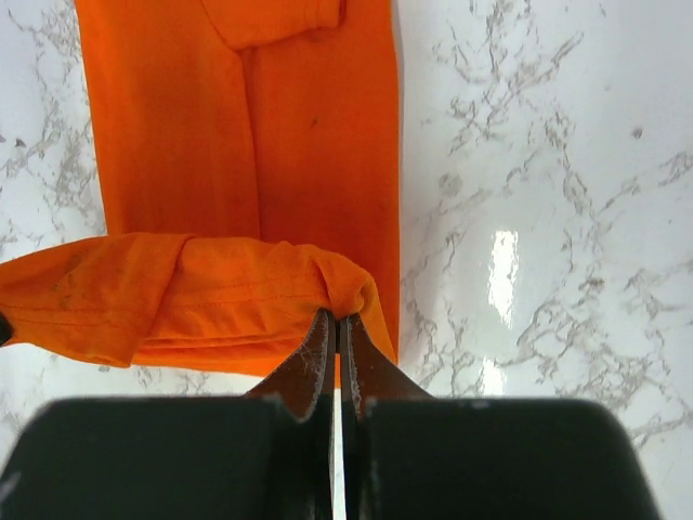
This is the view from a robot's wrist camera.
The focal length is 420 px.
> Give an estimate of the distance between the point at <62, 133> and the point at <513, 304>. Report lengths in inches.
12.6in
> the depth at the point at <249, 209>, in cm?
26.2cm
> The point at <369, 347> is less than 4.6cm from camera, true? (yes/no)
No
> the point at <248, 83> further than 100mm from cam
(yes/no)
Yes
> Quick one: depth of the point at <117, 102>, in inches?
10.6in
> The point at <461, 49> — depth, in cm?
22.7cm
